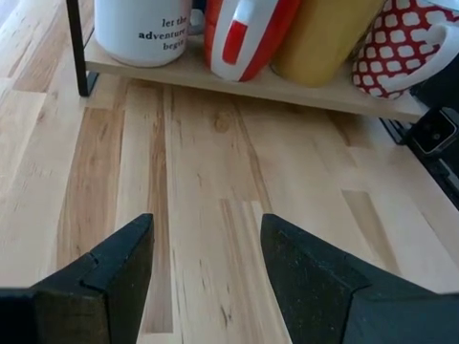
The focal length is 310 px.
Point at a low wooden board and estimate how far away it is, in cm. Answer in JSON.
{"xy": [338, 96], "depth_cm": 36.1}
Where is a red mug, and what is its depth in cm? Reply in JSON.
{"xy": [246, 23], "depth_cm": 27.1}
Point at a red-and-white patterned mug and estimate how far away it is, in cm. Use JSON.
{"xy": [414, 41], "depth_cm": 31.0}
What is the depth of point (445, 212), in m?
0.33
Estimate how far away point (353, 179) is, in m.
0.34
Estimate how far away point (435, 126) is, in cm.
36.2
